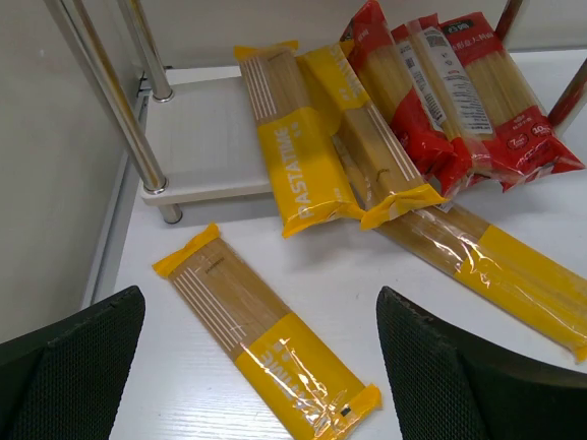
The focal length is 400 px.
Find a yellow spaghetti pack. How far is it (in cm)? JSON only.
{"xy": [317, 398], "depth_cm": 37.5}
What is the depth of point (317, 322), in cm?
44.0
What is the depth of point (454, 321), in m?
0.429
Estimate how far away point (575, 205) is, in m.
0.492
